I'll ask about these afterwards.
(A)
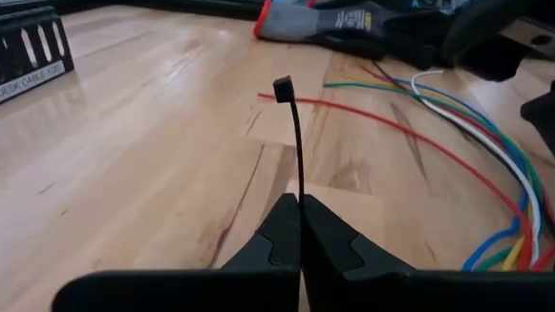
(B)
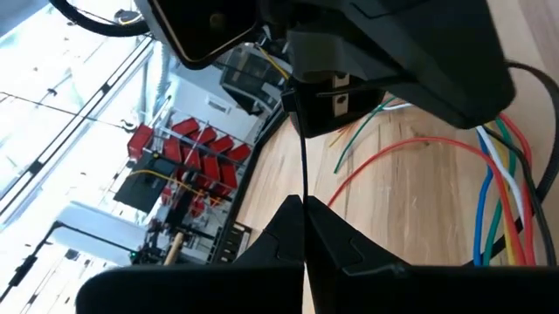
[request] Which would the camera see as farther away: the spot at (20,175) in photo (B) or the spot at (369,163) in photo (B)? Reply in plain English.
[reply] When the spot at (20,175) in photo (B) and the spot at (369,163) in photo (B) are compared by camera distance, the farther is the spot at (20,175) in photo (B).
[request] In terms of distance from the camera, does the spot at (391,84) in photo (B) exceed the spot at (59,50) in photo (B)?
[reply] no
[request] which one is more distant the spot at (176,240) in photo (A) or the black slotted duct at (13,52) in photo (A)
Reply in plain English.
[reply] Of the spot at (176,240) in photo (A) and the black slotted duct at (13,52) in photo (A), the one with the larger depth is the black slotted duct at (13,52) in photo (A).
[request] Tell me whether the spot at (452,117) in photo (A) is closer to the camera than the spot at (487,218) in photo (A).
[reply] no
